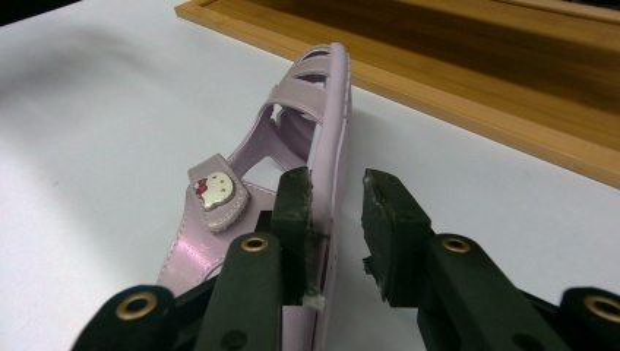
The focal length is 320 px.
What's the camera depth reading for pixel (522, 53)? In cm, please.
about 26.8cm
What's the camera depth reading for pixel (418, 97)? In cm, please.
about 23.2cm
What's the camera depth reading for pixel (266, 110)? In cm, please.
about 16.6cm
